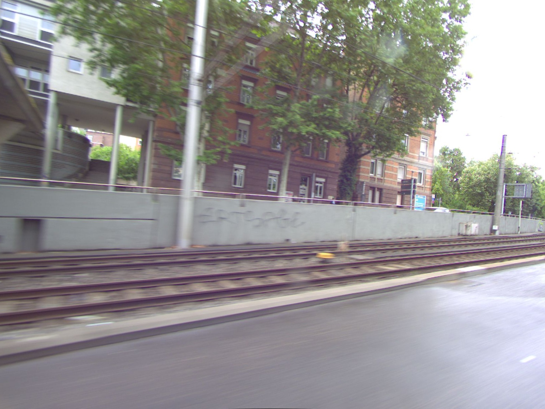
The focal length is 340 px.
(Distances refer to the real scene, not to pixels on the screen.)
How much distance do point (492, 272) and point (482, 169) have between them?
206 feet

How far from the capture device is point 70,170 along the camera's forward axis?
2689 cm

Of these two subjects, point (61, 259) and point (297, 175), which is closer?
point (61, 259)

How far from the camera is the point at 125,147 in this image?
143 feet

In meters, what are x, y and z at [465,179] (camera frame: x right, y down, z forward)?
(35.85, -4.49, 62.48)

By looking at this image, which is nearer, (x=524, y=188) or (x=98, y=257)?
(x=98, y=257)

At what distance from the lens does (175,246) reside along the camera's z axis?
37.2ft

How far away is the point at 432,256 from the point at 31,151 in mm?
26705

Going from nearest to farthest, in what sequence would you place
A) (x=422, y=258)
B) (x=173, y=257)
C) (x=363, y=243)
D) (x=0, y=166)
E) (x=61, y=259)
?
(x=61, y=259), (x=173, y=257), (x=422, y=258), (x=363, y=243), (x=0, y=166)

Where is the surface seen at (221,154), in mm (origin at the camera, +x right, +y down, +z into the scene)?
(-4397, -4132, 29063)

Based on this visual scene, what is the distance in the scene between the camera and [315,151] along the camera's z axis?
109 ft

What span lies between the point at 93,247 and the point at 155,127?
1777 cm

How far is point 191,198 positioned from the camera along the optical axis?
12474 mm

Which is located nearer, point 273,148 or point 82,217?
point 82,217

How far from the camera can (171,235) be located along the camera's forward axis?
1212 centimetres

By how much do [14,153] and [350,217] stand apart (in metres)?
23.3

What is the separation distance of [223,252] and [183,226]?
187 cm

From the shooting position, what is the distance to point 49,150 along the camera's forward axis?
25230mm

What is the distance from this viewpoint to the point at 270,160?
102ft

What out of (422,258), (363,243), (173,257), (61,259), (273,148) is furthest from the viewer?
(273,148)

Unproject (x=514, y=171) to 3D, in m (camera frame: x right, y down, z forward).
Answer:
(46.53, -6.14, 64.48)

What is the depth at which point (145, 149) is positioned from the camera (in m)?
27.9

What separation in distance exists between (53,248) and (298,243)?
28.0 ft
